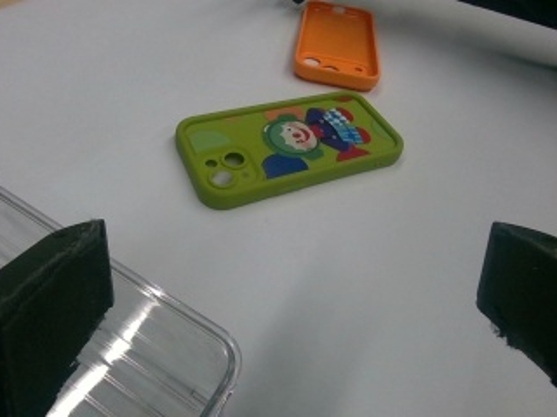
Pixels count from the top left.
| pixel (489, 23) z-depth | 47 cm |
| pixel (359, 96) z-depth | 30 cm |
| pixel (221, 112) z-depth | 26 cm |
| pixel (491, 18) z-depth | 48 cm |
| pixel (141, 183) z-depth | 23 cm |
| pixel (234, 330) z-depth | 18 cm |
